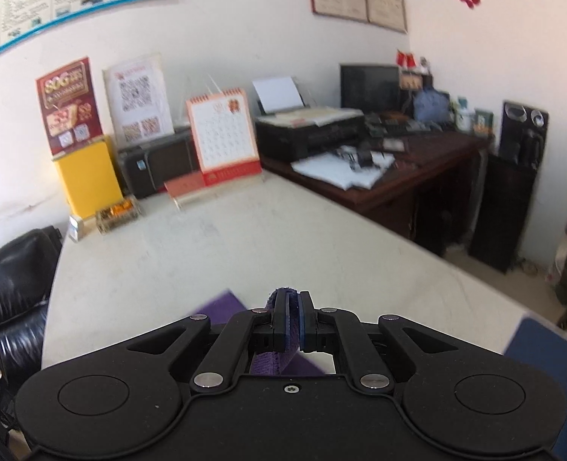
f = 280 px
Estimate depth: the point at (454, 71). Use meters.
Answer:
1.333 m
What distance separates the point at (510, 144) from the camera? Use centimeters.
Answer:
116.6 cm
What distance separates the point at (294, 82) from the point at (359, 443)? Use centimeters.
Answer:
136.7 cm
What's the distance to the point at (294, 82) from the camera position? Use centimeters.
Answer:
119.5 cm
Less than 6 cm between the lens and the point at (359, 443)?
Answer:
yes
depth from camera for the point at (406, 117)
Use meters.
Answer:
1.441 m
